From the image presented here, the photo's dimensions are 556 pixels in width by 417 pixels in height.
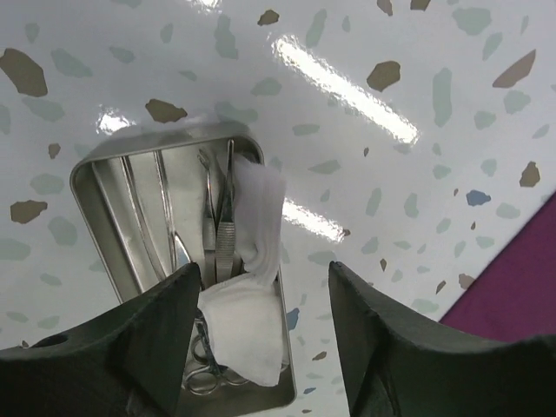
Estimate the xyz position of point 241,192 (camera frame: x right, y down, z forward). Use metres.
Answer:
(-0.020, -0.009, 0.165)

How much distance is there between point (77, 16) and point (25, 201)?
9.7 cm

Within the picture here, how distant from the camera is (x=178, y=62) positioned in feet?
0.523

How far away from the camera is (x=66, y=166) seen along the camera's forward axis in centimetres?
17.1

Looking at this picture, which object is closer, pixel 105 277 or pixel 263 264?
pixel 263 264

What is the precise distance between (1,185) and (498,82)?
273mm

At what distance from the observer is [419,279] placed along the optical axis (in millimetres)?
248

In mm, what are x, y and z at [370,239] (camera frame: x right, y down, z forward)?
(58, 19, 224)

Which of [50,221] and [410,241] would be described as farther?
[410,241]

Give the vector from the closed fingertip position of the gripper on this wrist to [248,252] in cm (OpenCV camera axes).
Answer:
(-1.0, -0.3, 2.9)

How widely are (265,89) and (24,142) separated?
0.395ft

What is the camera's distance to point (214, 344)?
22.0 cm

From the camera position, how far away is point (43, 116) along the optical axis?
0.523 feet

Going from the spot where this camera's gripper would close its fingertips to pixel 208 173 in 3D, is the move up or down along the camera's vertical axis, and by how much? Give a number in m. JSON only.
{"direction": "up", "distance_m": 0.045}

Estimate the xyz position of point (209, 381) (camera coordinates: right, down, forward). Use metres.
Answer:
(-0.055, 0.128, 0.252)

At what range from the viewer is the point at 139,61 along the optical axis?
0.156 metres

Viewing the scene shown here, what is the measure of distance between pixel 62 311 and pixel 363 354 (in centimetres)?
19.8

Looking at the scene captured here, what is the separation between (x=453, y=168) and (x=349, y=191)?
6.9cm

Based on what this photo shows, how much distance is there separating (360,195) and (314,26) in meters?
0.097

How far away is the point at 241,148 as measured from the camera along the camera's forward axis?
0.168 meters

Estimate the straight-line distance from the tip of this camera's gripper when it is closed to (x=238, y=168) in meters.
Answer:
0.048

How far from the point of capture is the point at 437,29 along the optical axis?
0.567 ft

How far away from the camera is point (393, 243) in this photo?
229mm

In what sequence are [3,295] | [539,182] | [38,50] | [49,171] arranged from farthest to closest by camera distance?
[539,182], [3,295], [49,171], [38,50]

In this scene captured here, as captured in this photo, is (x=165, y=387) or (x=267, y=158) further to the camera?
(x=267, y=158)

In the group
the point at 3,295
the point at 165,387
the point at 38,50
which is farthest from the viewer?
the point at 3,295

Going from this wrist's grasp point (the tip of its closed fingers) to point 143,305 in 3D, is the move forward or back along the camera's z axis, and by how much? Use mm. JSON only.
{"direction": "back", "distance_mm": 52}
